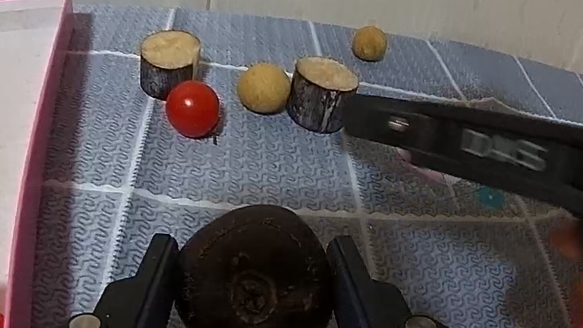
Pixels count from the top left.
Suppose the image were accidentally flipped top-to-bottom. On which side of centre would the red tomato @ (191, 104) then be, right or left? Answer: left
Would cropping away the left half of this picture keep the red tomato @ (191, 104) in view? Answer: no
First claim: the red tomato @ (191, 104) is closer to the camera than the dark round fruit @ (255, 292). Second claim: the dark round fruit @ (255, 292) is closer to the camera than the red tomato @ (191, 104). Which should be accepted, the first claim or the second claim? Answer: the second claim
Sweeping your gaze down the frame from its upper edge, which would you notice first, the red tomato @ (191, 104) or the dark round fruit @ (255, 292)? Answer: the red tomato
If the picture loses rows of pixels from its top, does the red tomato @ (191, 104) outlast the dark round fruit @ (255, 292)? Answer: no
